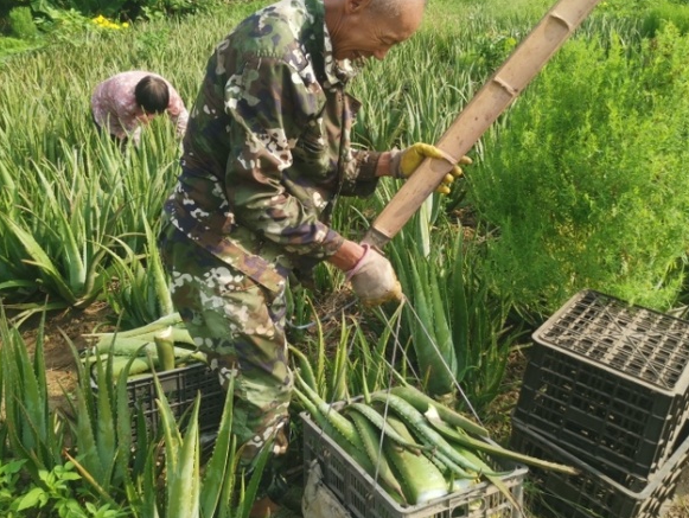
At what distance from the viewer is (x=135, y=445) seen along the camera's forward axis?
80.8 inches

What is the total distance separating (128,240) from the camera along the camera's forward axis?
3.22m

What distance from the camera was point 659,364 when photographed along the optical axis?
1.85 m

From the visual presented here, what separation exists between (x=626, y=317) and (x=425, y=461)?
2.83 feet

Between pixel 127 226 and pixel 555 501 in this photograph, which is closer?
pixel 555 501

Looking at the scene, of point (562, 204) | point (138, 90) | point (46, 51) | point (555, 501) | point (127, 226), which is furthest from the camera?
point (46, 51)

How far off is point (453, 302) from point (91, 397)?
1224 millimetres

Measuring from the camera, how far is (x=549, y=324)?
6.66 ft

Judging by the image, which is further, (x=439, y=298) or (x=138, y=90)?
(x=138, y=90)

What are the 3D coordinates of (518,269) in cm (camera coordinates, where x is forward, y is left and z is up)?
(246, -61, -4)

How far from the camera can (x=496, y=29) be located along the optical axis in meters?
7.09

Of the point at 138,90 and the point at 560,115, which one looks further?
the point at 138,90

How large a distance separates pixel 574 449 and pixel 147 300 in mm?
1555

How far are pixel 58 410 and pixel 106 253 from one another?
1.25 meters

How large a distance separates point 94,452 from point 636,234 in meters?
1.79

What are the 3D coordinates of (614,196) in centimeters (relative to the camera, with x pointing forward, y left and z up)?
(233, -89, 21)

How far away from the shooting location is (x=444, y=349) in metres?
2.26

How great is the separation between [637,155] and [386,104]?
7.27ft

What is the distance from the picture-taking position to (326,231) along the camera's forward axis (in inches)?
68.8

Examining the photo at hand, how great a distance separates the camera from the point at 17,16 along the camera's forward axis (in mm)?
13656

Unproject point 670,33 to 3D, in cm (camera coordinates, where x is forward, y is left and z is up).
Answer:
(235, -110, 76)

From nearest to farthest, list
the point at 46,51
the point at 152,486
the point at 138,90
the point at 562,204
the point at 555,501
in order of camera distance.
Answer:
the point at 152,486 → the point at 555,501 → the point at 562,204 → the point at 138,90 → the point at 46,51

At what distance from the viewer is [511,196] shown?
257 cm
